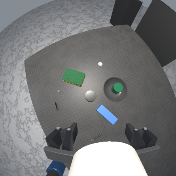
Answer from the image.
- To center the gripper on the block at pixel (x=107, y=114), go left or right?
- Right.
- The bowl at pixel (x=109, y=92) sits on which side of the fingers, left or right?
- Right.
- Would you need to slide right to line up with the bolt at pixel (x=56, y=107)?
- No.
- aligned with the cylinder at pixel (x=90, y=96) within 0.02 m?
- No.
- Between the sponge at pixel (x=73, y=77) and the coin at pixel (x=100, y=63), which sits closer to the tool tip?
- The sponge.
